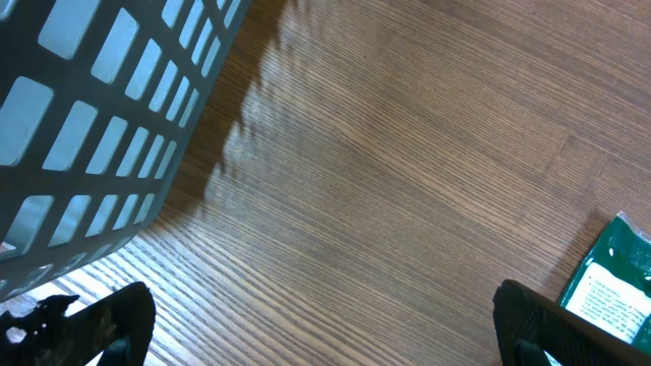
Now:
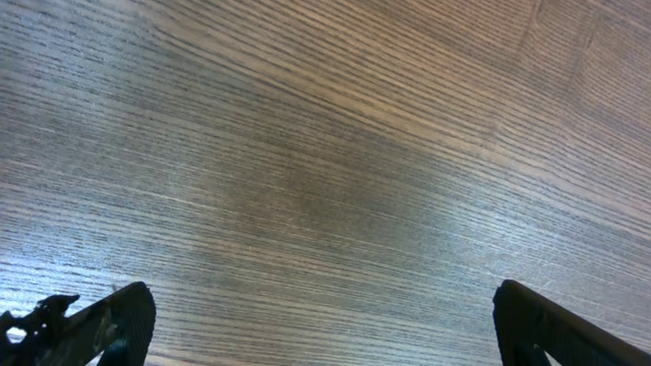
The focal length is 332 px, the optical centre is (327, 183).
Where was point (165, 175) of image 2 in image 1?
[329, 203]
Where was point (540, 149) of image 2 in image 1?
[558, 236]
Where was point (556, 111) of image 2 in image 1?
[572, 213]
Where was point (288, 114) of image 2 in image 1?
[397, 184]
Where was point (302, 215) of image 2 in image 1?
[394, 241]
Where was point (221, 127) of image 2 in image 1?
[362, 185]
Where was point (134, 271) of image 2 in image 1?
[302, 249]
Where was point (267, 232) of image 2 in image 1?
[373, 246]
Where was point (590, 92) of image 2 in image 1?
[600, 205]
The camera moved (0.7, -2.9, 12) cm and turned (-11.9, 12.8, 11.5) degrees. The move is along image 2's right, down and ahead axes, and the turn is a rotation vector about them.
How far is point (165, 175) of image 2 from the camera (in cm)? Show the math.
In image 1: (329, 203)
Lens distortion: small
With the camera's turn undone = (329, 203) rotated by (11.9, -12.8, -11.5) degrees = (251, 140)
Shift in x = 251 - 165 = 86 px
Pixels from centre = 251 - 327 = -76 px
Depth = (focal length * move right - pixels from centre * move ahead) / shift = (332 * 0.7 - (-76) * 12) / 86 = (232.4 - (-912)) / 86 = 1144.4 / 86 = 13.3 cm
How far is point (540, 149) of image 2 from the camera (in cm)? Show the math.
In image 1: (558, 236)
Lens distortion: small
With the camera's turn undone = (558, 236) rotated by (11.9, -12.8, -11.5) degrees = (460, 130)
Shift in x = 460 - 540 = -80 px
Pixels from centre = 460 - 327 = 133 px
Depth = (focal length * move right - pixels from centre * move ahead) / shift = (332 * 0.7 - 133 * 12) / (-80) = (232.4 - 1596) / (-80) = -1363.6 / (-80) = 17.0 cm
